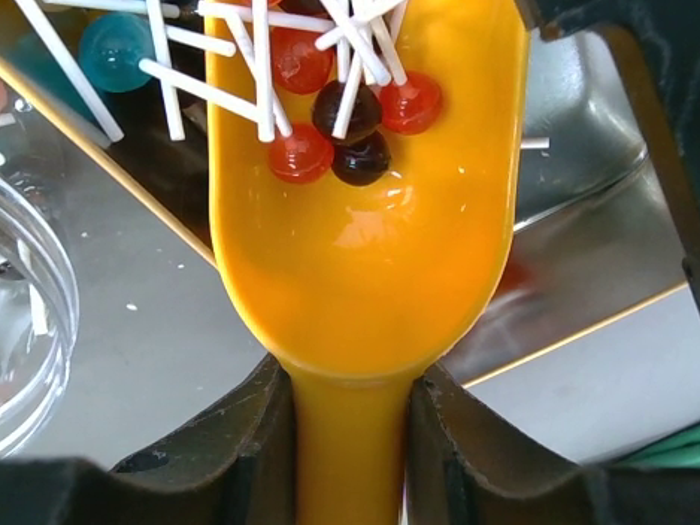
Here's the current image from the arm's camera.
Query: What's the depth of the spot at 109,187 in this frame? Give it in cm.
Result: 16.0 centimetres.
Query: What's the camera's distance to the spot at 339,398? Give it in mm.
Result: 112 millimetres.
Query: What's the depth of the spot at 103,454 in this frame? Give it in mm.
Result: 223 millimetres.
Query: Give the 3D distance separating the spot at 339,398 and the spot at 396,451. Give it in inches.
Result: 0.7 inches.
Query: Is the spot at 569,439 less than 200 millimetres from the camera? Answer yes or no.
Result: No.
